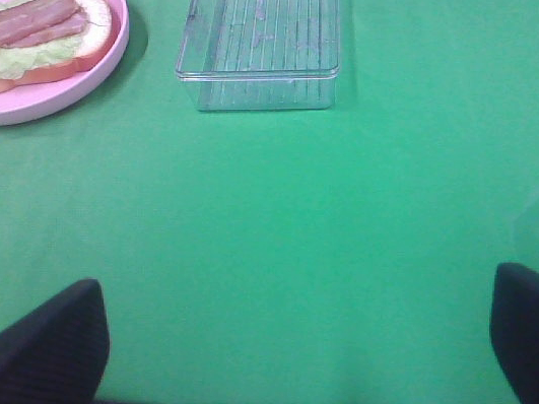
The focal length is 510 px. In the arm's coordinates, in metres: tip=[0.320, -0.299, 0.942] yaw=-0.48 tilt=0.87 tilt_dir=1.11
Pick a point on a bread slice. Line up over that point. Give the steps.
Bread slice: pixel (95, 45)
Spot straight below the gripper: (288, 397)
Gap right in the image ≈ -0.176 m
Gap up in the image ≈ 0.297 m
Image right, in the arm's axes = (cos(yaw), sin(yaw)) = (cos(-0.48), sin(-0.48)) = (0.887, -0.462)
Image up, in the arm's axes = (-sin(yaw), cos(yaw)) = (0.462, 0.887)
Move = gap right * image right + gap up * image up = -0.176 * (0.887, -0.462) + 0.297 * (0.462, 0.887) = (-0.019, 0.345) m
Target = tip + move = (0.320, -0.299) + (-0.019, 0.345) = (0.301, 0.046) m
Distance to move = sqrt((-0.019)^2 + 0.345^2) = 0.346 m
Already lined up (within 0.02 m)? 0.346 >= 0.02, so no
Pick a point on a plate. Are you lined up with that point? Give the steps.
Plate: pixel (28, 102)
Spot straight below the gripper: (288, 397)
Gap right in the image ≈ -0.232 m
Gap up in the image ≈ 0.246 m
Image right, in the arm's axes = (cos(yaw), sin(yaw)) = (cos(-0.48), sin(-0.48)) = (0.887, -0.462)
Image up, in the arm's axes = (-sin(yaw), cos(yaw)) = (0.462, 0.887)
Move = gap right * image right + gap up * image up = -0.232 * (0.887, -0.462) + 0.246 * (0.462, 0.887) = (-0.092, 0.325) m
Target = tip + move = (0.320, -0.299) + (-0.092, 0.325) = (0.228, 0.026) m
Distance to move = sqrt((-0.092)^2 + 0.325^2) = 0.338 m
Lined up (within 0.02 m)? 0.338 >= 0.02, so no
